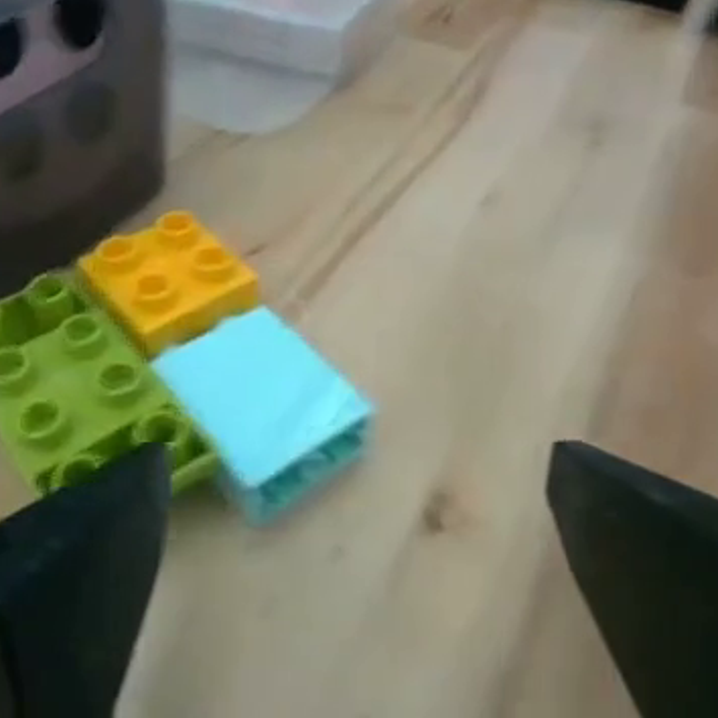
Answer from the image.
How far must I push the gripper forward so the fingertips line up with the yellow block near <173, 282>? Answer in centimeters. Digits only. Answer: 5.1
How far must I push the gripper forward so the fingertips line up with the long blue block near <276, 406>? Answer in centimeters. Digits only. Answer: 2.8
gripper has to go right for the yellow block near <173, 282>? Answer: no
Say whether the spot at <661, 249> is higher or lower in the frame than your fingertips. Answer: higher
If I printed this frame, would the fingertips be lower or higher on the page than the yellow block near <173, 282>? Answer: lower
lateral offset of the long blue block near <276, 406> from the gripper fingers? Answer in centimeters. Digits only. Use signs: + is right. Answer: -1.7
